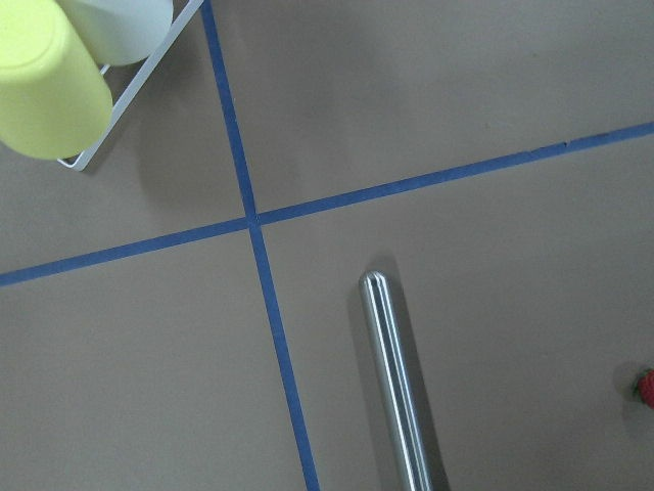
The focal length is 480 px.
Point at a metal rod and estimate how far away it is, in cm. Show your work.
Pixel: (375, 292)
Edge pixels: (380, 385), (407, 379)
Size in pixels = √((407 - 380)² + (385 - 379)²) = 28 px
Physical size ≈ 2.1 cm
Depth = focal length × physical size / size in pixels = 480 × 2.1 / 28 = 36.0 cm
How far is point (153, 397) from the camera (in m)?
0.380
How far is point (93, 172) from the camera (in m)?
0.388
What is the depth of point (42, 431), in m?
0.378
